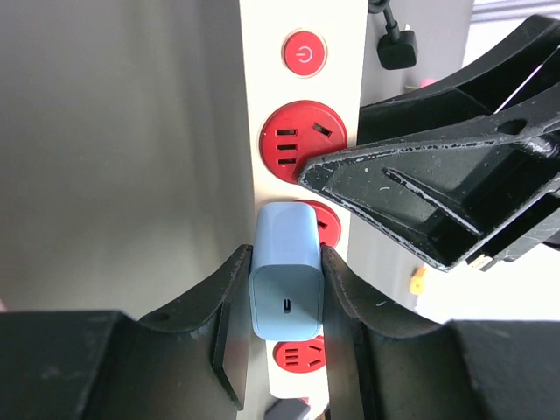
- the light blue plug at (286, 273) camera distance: 12 centimetres.
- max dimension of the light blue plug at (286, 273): 6 centimetres.
